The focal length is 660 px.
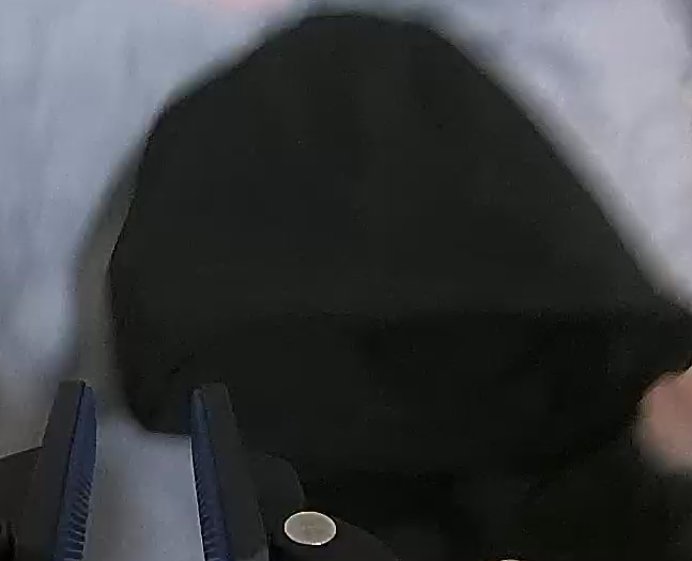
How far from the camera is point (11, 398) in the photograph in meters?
0.161

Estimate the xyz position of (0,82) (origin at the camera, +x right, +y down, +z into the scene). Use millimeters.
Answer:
(-116, -68, 196)

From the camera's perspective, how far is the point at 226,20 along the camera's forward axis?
0.277 meters

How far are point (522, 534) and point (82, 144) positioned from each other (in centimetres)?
21.5

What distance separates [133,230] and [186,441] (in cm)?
6.9

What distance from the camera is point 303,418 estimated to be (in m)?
0.201

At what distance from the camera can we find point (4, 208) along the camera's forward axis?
18.1 cm

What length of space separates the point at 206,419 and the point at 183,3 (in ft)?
0.724

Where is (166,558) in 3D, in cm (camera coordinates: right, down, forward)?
(-4.5, 7.8, 16.8)

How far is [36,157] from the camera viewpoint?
195mm

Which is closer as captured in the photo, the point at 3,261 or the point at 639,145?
the point at 3,261

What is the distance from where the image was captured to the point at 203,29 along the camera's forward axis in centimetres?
26.6

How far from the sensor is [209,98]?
24.6cm

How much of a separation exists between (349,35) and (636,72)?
35.6 cm

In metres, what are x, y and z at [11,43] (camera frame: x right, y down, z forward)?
(-0.118, -0.086, 0.205)

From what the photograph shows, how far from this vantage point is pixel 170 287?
0.626 ft

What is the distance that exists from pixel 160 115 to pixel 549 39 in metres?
0.335

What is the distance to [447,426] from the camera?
22.5 centimetres

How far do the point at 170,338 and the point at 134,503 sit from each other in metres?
0.049
